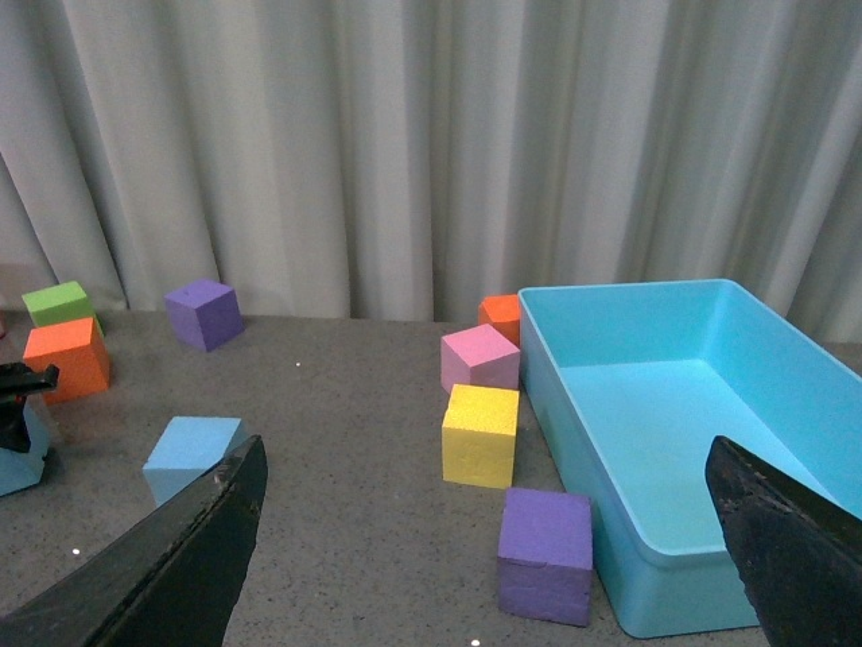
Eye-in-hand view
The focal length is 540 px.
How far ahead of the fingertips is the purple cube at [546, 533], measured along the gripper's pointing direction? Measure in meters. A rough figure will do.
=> 0.16 meters
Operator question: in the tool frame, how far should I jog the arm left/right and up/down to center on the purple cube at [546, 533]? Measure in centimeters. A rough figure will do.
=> right by 7 centimeters, down by 22 centimeters
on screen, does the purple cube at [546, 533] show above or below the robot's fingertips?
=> below
